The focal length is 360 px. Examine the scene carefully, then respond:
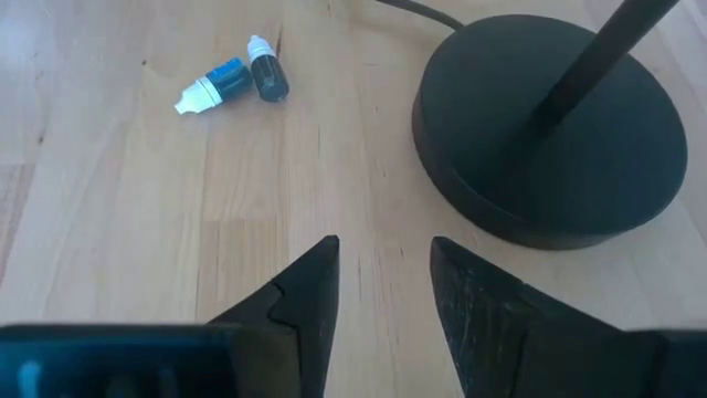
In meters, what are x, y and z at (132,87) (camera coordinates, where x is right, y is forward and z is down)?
(-0.139, 0.226, -0.069)

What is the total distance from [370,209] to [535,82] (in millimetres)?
122

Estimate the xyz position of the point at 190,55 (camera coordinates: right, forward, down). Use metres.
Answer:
(-0.108, 0.239, -0.094)

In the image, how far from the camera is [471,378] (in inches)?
3.09

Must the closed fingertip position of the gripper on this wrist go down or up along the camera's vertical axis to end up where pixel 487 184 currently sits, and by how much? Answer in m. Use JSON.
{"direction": "up", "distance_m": 0.025}

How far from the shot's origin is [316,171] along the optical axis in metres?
0.209

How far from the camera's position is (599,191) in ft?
0.605

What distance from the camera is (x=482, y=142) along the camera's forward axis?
0.193 meters

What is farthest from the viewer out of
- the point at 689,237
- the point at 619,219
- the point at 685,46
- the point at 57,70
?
the point at 685,46

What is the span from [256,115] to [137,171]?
2.95 inches

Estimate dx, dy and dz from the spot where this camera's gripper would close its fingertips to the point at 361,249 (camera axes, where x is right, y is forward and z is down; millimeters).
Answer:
(-6, 83, 9)

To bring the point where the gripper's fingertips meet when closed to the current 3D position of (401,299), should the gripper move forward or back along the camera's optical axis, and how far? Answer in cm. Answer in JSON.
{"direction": "forward", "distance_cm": 7.4}

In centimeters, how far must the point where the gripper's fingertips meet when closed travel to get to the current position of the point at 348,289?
8.0

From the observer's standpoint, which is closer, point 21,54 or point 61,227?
point 61,227

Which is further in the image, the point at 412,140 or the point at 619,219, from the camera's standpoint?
the point at 412,140

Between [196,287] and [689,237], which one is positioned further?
[689,237]

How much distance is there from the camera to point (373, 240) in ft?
0.638

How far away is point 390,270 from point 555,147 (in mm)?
110

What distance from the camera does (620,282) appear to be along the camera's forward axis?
0.192 metres

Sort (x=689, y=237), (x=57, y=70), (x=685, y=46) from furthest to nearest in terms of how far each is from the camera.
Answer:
(x=685, y=46) > (x=57, y=70) > (x=689, y=237)

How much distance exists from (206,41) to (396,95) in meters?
0.135

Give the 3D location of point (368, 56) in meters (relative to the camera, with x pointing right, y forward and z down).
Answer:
(0.011, 0.247, -0.096)

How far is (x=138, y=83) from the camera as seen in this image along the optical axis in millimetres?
228

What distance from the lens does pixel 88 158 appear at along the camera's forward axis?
205 mm

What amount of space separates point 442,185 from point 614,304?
0.356ft

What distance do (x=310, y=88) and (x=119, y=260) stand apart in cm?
14.6

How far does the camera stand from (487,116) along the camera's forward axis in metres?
0.199
